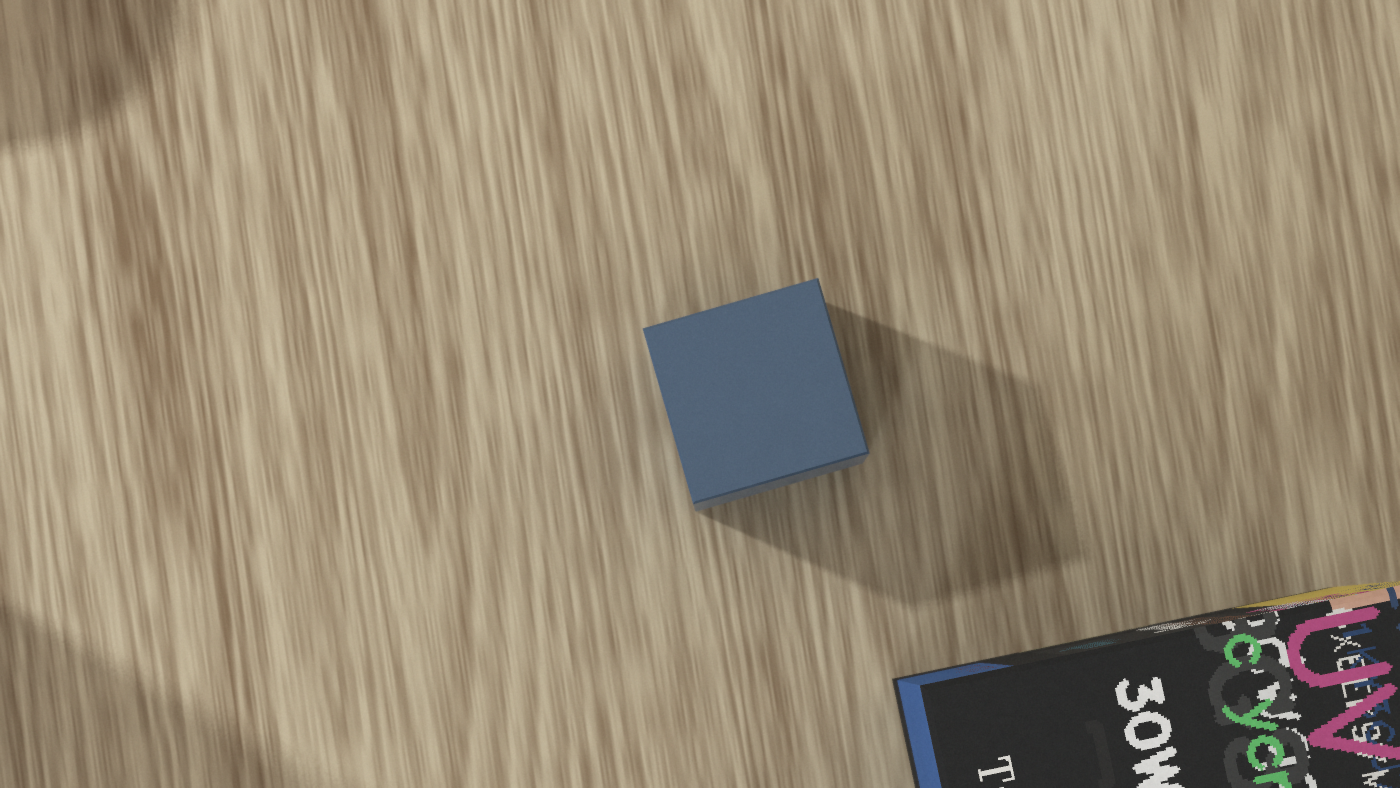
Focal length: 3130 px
Q1. What's the camera depth reading for the cube at (756, 394) (m)? Round it. Reply in plain English.
A1. 0.45 meters, roughly.

Q2. The spot at (160, 310) is how far from the camera (m)? Round it. Reply in plain English.
A2. It's roughly 0.48 meters from the lens.

Q3. Quick one: the spot at (695, 703) nearer the lens than the spot at (1300, 713)?
A3. no

